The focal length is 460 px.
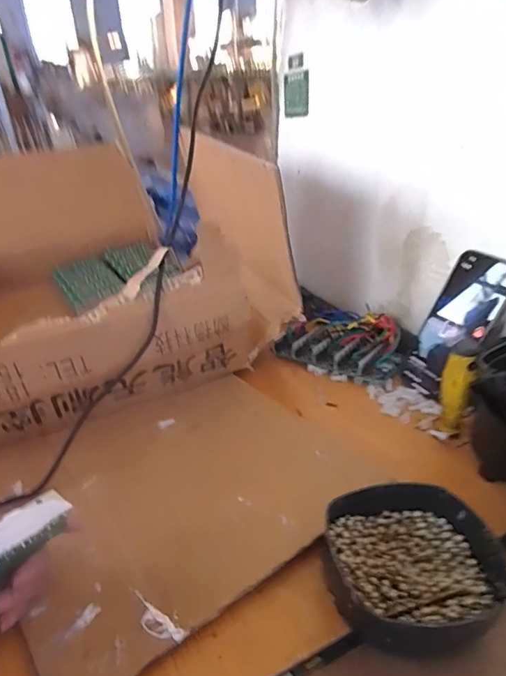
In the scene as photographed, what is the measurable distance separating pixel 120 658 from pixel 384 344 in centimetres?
48.6

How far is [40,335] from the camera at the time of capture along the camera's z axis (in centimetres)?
45.8

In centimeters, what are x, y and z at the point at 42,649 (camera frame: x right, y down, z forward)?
(-15.2, 22.5, 28.4)

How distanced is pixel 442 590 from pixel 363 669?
0.264ft

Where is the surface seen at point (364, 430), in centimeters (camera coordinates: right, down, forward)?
(12.4, 10.9, 51.2)

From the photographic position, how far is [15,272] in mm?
760

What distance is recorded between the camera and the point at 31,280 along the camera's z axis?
0.77 meters

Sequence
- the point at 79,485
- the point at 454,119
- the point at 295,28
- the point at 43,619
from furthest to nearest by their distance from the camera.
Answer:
the point at 295,28
the point at 454,119
the point at 79,485
the point at 43,619

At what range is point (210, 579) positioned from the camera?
330mm

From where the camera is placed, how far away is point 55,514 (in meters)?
0.32

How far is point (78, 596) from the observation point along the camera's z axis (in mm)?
319

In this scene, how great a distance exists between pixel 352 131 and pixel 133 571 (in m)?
0.64

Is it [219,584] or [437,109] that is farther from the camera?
[437,109]

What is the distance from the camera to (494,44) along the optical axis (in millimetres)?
535

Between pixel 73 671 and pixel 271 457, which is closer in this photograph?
pixel 73 671

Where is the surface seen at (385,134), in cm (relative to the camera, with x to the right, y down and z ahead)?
(16.4, -24.4, 65.5)

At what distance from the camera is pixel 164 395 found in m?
0.55

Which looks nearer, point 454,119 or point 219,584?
point 219,584

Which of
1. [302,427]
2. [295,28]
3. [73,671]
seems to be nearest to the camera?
[73,671]

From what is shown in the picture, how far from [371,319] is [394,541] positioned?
34.6 cm

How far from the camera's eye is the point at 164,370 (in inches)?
21.34

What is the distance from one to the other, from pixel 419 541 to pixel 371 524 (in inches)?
1.53

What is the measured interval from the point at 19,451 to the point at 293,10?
71.8 cm
